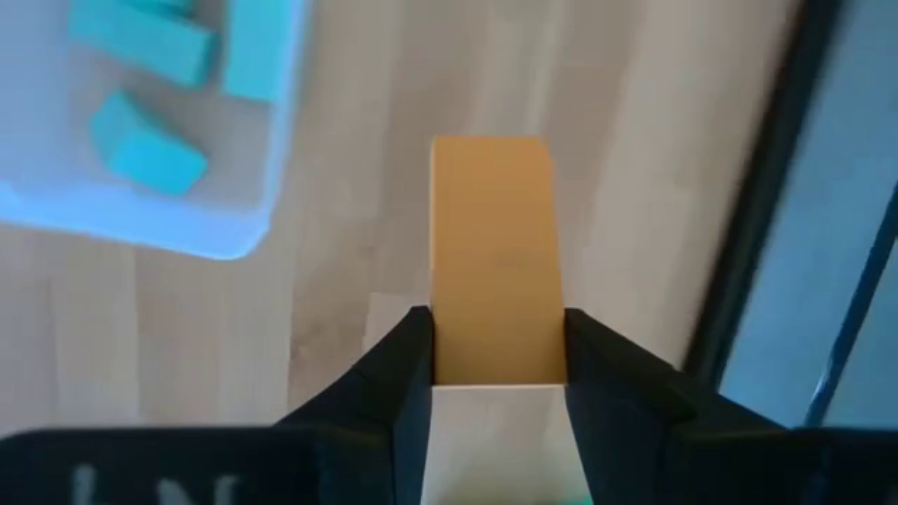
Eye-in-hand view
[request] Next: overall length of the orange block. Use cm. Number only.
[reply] 5.9
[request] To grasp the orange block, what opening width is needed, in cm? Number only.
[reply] 2.9
